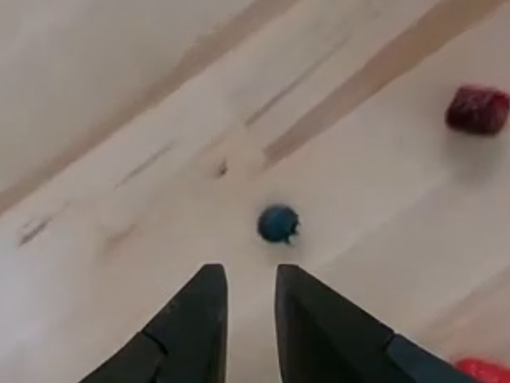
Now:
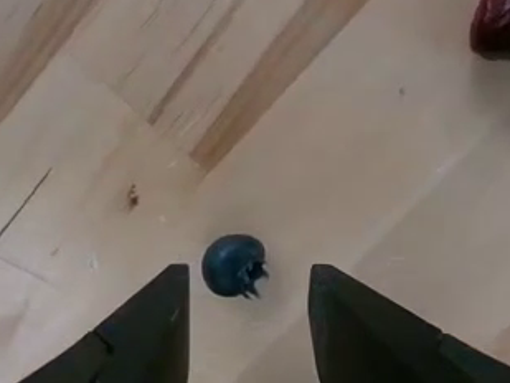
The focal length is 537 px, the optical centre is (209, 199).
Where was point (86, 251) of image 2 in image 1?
[184, 197]
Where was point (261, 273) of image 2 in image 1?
[294, 232]
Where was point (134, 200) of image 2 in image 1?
[223, 171]
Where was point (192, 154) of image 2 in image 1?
[265, 150]
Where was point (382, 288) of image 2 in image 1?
[365, 266]
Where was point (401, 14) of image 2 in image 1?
[408, 94]
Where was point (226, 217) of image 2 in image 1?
[279, 192]
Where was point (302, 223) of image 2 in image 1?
[323, 210]
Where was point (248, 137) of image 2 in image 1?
[302, 147]
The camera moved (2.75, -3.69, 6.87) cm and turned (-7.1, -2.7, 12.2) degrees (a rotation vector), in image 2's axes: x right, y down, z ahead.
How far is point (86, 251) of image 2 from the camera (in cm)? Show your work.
Same point in image 1: (184, 197)
Lens distortion: small
Without the rotation = (184, 197) rotated by (7.1, 2.7, -12.2) degrees = (202, 133)
Disparity in y = 133 - 251 = -118 px
Pixels from centre = 133 - 199 = -66 px
Depth = (focal length × move down - pixels from centre × move ahead) / disparity = (537 × (-3.69) - (-66) × 6.87) / (-118) = (-1981.53 - (-453.42)) / (-118) = -1528.11 / (-118) = 13.0 cm
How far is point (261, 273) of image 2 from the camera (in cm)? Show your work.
Same point in image 1: (294, 232)
Lens distortion: small
Without the rotation = (294, 232) rotated by (7.1, 2.7, -12.2) degrees = (318, 144)
Disparity in y = 144 - 273 = -129 px
Pixels from centre = 144 - 199 = -55 px
Depth = (focal length × move down - pixels from centre × move ahead) / disparity = (537 × (-3.69) - (-55) × 6.87) / (-129) = (-1981.53 - (-377.85)) / (-129) = -1603.68 / (-129) = 12.4 cm
